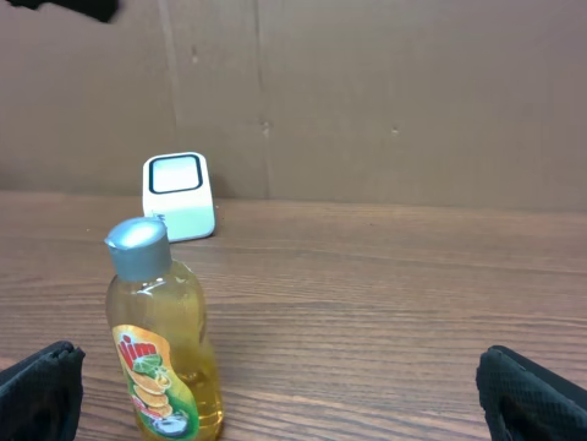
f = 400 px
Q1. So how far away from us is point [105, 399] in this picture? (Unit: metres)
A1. 0.308 metres, roughly.

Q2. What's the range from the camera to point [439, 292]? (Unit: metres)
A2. Approximately 0.417 metres.

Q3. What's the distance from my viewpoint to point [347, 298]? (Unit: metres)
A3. Depth: 0.412 metres.

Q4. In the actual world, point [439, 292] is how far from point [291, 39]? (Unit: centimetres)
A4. Just about 38.2 centimetres.

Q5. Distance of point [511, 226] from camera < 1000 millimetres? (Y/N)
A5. Y

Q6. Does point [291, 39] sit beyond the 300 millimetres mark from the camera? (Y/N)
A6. Y

